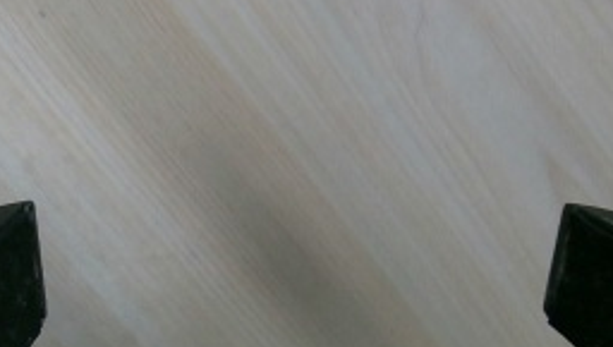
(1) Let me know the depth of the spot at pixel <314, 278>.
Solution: 18.2 centimeters
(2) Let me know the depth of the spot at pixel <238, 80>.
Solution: 17.4 centimeters
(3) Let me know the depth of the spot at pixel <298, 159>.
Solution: 17.9 centimeters
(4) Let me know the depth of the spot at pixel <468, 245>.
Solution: 19.0 centimeters
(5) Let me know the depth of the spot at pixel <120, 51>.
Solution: 16.7 centimeters
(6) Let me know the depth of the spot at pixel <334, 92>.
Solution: 17.9 centimeters
